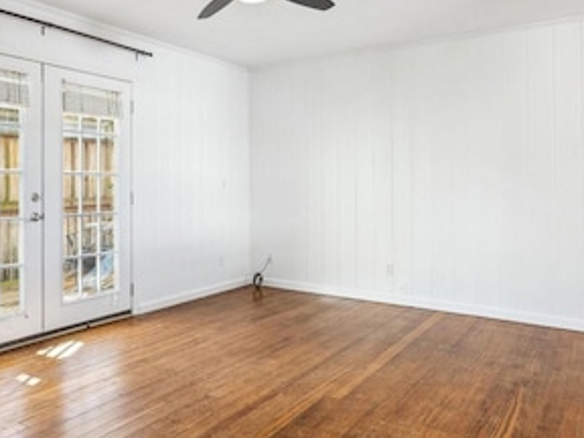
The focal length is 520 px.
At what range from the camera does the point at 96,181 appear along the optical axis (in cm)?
441

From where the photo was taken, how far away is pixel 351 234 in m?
5.92

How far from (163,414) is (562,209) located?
3883 mm

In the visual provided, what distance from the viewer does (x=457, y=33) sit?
5187mm

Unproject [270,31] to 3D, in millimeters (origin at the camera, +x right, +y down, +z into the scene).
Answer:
(-232, -1753, 4797)

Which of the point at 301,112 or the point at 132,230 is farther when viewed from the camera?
the point at 301,112

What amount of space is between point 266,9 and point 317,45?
1.28 meters

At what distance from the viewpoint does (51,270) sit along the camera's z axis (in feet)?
13.0

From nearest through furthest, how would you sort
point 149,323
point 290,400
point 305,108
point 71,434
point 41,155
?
point 71,434, point 290,400, point 41,155, point 149,323, point 305,108

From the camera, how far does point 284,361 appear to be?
12.5 feet

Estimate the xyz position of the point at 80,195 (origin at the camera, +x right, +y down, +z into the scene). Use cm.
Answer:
(-184, -20, 424)

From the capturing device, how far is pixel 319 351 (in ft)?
13.4

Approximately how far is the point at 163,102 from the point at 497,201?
10.9ft

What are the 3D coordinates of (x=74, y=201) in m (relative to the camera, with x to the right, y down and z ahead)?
(-1.87, -0.15, 4.18)

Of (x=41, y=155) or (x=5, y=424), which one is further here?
(x=41, y=155)

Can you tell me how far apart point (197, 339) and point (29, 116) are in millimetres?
2210

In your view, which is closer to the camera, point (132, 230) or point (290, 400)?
point (290, 400)

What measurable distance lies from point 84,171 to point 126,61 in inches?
45.6

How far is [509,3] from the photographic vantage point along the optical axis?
14.4 ft

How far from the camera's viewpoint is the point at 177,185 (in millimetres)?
5384

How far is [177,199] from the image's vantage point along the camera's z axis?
5.39 metres

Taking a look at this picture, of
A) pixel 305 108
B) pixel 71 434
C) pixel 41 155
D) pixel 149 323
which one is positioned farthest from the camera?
pixel 305 108

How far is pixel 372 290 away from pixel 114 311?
2715 millimetres
